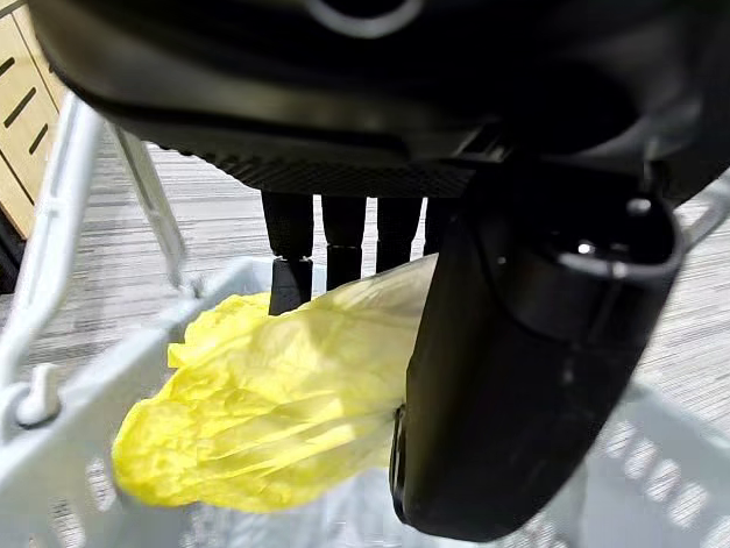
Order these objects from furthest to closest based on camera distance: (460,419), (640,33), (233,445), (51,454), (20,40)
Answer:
(20,40) > (51,454) > (233,445) > (460,419) > (640,33)

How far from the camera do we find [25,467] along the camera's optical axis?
131 mm

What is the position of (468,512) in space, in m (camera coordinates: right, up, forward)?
(0.022, -0.050, 0.072)

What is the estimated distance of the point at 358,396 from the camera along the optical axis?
0.323 ft

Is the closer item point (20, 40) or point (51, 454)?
point (51, 454)

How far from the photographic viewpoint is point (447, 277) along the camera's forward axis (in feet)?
0.20

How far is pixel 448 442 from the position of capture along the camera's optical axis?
63 mm

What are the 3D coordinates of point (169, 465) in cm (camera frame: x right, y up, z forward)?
(-5.9, -5.8, 10.9)

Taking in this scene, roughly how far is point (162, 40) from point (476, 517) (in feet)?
0.32

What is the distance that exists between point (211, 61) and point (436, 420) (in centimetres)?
6.5

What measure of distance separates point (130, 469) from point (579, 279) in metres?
0.14

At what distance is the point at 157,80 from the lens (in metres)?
0.05

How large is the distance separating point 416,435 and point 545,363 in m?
0.03

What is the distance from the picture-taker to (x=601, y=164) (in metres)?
0.05

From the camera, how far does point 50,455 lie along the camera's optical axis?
0.462 ft

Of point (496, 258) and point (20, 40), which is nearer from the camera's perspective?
point (496, 258)

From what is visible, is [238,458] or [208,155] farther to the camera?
[238,458]

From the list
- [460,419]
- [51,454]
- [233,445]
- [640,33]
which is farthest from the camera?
[51,454]

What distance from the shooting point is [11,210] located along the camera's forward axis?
0.82m

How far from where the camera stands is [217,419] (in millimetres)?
108

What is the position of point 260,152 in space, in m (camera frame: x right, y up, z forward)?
(-0.017, 0.020, 0.061)

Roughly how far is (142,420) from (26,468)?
0.06 meters
